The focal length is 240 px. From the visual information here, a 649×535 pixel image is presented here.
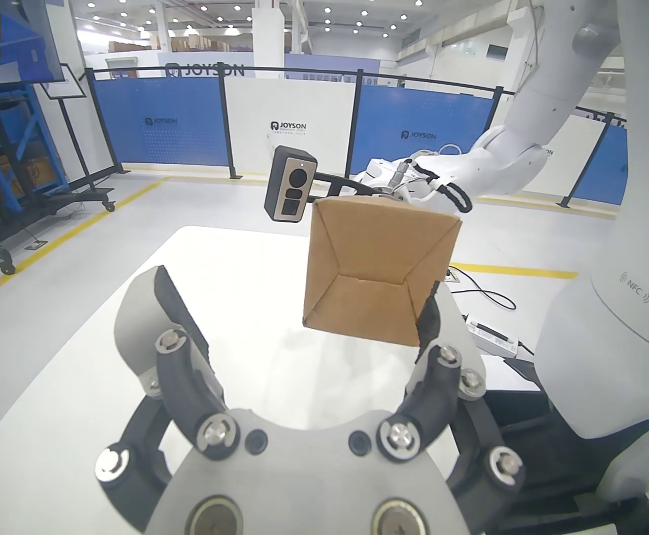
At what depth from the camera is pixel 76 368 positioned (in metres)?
0.338

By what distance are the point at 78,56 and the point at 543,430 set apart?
435.8 cm

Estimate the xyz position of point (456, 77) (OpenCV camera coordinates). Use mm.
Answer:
(2087, -2774, 3258)

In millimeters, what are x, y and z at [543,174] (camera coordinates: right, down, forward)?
(2878, -1210, 2793)

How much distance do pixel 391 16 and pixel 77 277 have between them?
6.266 meters

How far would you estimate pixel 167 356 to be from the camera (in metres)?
0.074

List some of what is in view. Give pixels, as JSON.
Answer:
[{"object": "carton", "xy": [381, 268]}]

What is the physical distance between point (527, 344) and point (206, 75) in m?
3.572

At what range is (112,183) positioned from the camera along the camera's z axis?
2.761m

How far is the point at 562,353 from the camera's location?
0.312 m

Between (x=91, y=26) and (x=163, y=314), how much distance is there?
4923mm

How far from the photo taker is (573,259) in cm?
188.5

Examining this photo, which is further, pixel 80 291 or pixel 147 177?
pixel 147 177

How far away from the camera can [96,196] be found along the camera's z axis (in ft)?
6.808

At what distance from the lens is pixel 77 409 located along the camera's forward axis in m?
0.292

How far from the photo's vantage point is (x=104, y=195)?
2102mm

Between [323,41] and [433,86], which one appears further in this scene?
[323,41]
